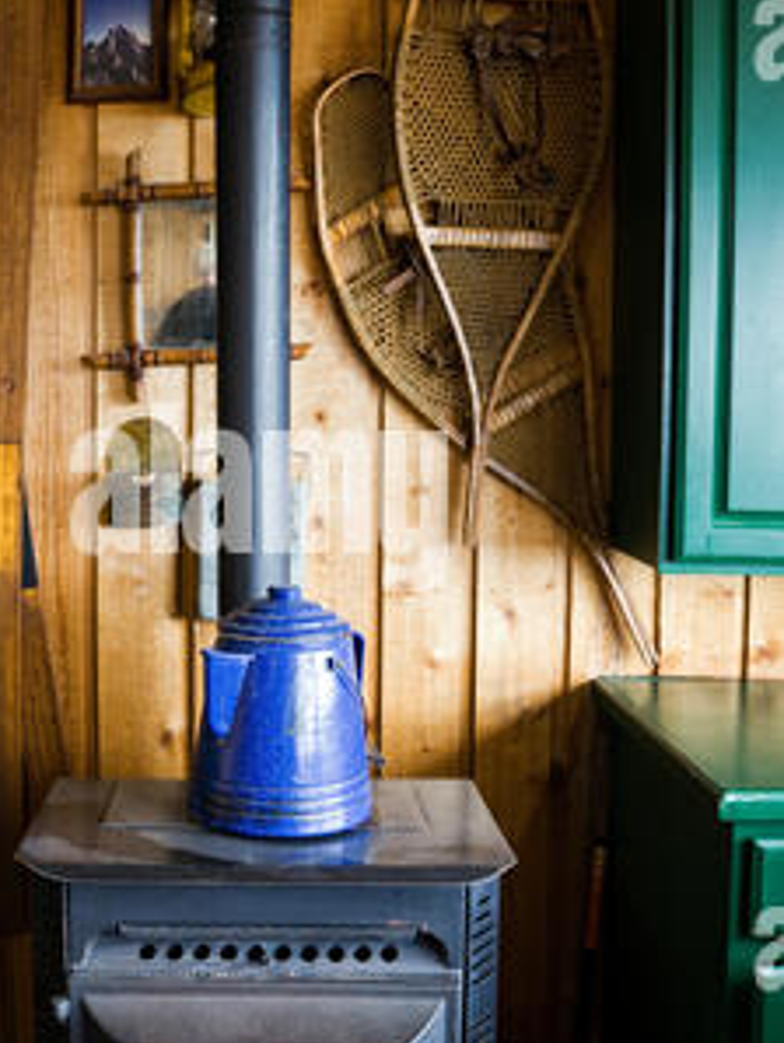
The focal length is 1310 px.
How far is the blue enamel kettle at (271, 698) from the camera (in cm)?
166.5
